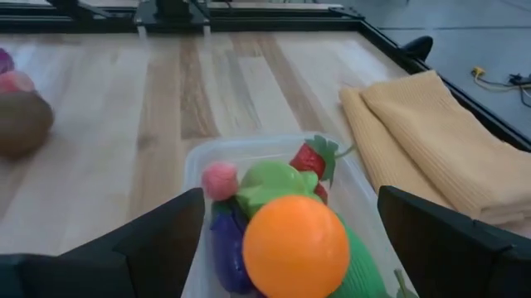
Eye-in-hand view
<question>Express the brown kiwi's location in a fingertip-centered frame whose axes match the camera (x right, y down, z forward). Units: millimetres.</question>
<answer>-220, -50, 124</answer>
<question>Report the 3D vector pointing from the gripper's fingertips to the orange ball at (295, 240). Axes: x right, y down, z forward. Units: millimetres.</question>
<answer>3, 23, 14</answer>
